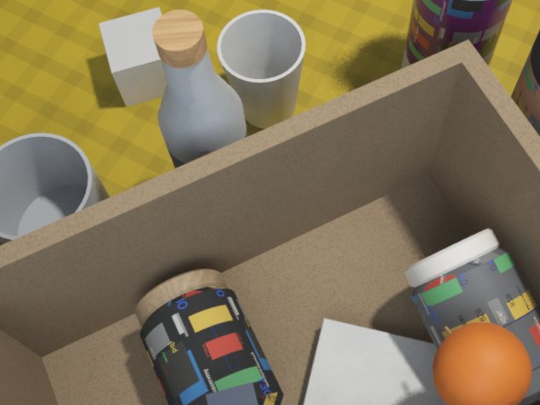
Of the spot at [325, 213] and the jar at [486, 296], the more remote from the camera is the spot at [325, 213].
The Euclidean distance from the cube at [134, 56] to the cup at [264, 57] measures 11.2 centimeters.
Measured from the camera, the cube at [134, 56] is 64.8 centimeters away.
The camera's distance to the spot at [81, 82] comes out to 70.8 centimeters.
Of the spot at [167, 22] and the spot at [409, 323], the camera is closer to the spot at [167, 22].
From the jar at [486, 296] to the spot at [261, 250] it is 19.8 centimeters.
